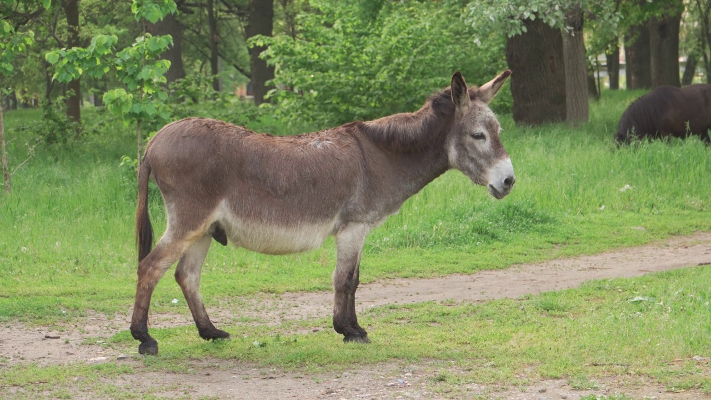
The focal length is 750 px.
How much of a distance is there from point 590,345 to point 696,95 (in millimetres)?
11091

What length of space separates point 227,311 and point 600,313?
344cm

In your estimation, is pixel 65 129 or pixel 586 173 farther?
pixel 65 129

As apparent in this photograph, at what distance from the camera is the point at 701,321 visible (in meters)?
5.74

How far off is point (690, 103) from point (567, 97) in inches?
95.3

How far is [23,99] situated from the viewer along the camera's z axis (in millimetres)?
35156

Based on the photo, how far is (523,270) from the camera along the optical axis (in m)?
8.88

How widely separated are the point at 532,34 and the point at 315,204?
1179cm

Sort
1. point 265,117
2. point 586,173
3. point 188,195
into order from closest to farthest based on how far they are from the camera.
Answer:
point 188,195
point 586,173
point 265,117

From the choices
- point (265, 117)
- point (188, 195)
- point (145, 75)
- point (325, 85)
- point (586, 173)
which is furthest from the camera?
point (265, 117)

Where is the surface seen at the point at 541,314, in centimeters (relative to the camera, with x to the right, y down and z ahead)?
(169, 104, 682)

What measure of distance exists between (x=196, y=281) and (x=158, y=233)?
12.9 feet

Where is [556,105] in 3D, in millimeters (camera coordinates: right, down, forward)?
(4460, -2098, 16625)

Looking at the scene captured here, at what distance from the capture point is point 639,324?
585 centimetres

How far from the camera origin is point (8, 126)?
18516 mm

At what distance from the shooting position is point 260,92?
23.4 m

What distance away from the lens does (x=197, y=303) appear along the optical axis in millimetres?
5867

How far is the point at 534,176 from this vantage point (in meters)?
12.2

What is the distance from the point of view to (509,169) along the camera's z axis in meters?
5.72

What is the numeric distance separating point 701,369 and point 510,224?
18.2 ft

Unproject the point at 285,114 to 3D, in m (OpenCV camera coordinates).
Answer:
(-1.52, -1.86, 16.23)

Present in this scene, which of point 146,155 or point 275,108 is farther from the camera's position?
point 275,108

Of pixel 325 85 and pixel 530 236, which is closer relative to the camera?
pixel 530 236
